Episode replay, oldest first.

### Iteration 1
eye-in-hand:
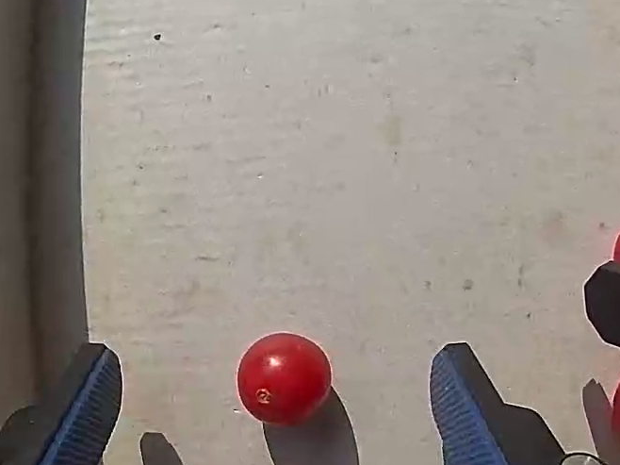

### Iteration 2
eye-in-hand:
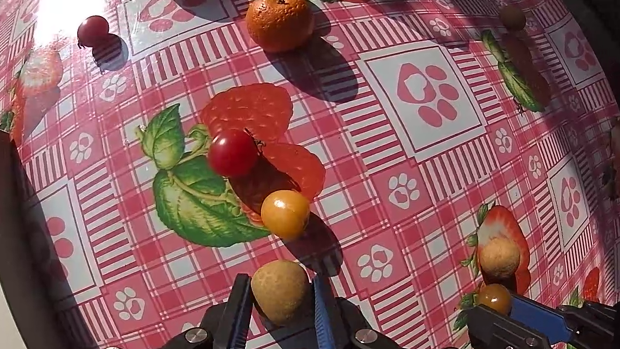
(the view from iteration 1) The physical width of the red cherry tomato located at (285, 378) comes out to 2.0 centimetres.
